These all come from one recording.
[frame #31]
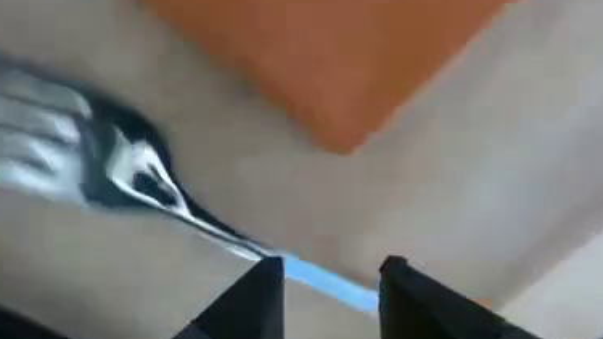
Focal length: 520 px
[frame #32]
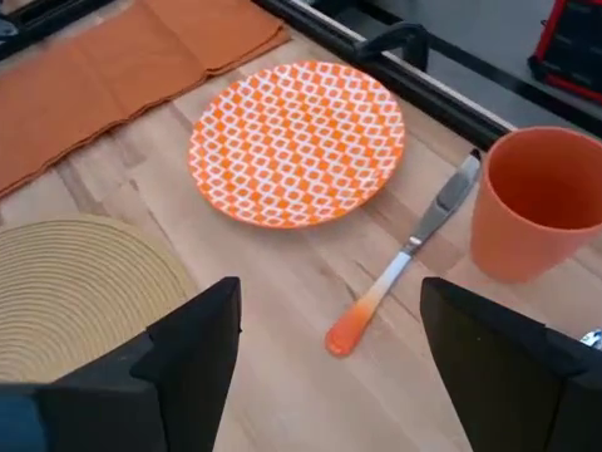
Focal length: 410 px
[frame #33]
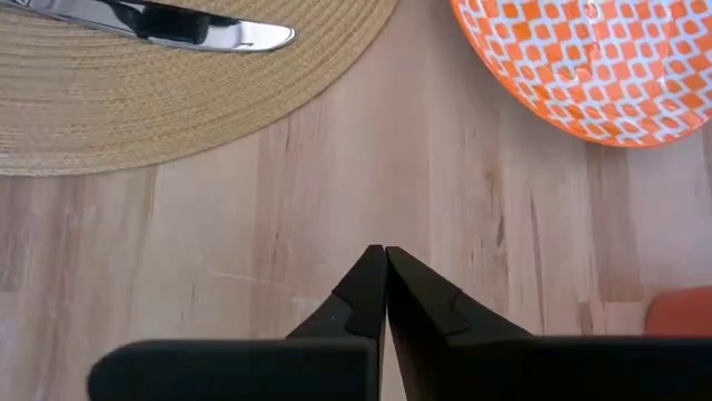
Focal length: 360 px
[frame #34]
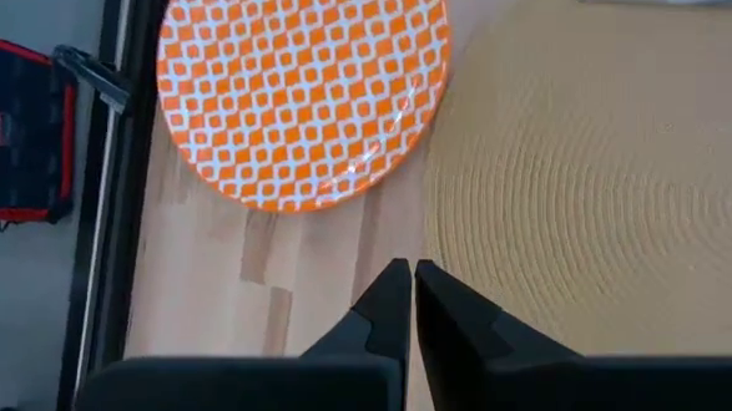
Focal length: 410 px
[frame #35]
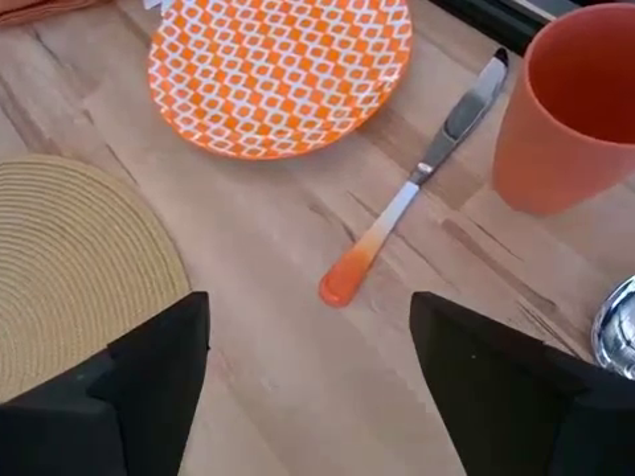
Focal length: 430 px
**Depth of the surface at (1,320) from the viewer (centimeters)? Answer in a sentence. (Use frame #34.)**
The surface at (1,320) is at a depth of 144.8 cm.

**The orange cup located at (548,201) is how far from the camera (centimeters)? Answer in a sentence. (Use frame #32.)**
Relative to the camera, the orange cup located at (548,201) sits at a depth of 28.9 cm.

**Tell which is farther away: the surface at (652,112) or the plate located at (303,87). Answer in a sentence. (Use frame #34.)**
Looking at the surface at (652,112) and the plate located at (303,87), the one further back is the plate located at (303,87).

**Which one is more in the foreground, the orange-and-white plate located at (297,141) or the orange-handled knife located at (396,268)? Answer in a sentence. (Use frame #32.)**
Of the orange-and-white plate located at (297,141) and the orange-handled knife located at (396,268), the shallower in depth is the orange-handled knife.

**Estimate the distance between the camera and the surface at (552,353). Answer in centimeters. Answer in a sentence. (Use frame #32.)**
The surface at (552,353) sits 6.5 cm from the camera.

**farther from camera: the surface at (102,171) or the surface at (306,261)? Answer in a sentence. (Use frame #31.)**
Of the surface at (102,171) and the surface at (306,261), the one farther from the camera is the surface at (306,261).

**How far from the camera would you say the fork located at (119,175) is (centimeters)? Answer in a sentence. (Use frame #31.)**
The fork located at (119,175) is at a depth of 11.7 cm.

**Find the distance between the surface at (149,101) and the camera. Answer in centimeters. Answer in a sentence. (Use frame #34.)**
Measured from the camera, the surface at (149,101) is 32.1 cm away.

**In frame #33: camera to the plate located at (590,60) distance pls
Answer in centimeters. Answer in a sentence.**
From where the picture was taken, the plate located at (590,60) is about 21.9 cm away.

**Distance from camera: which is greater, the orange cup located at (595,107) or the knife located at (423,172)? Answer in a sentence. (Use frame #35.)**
Between the orange cup located at (595,107) and the knife located at (423,172), the object deeper in the scene is the knife.

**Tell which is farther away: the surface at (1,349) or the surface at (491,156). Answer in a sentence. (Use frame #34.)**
Comparing the surface at (1,349) with the surface at (491,156), the object at greater depth is the surface at (1,349).

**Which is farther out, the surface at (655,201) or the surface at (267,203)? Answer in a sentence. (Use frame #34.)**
Of the surface at (655,201) and the surface at (267,203), the one with the larger depth is the surface at (267,203).

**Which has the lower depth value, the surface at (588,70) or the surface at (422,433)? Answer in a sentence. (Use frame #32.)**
Between the surface at (588,70) and the surface at (422,433), the one that comes first in depth is the surface at (422,433).

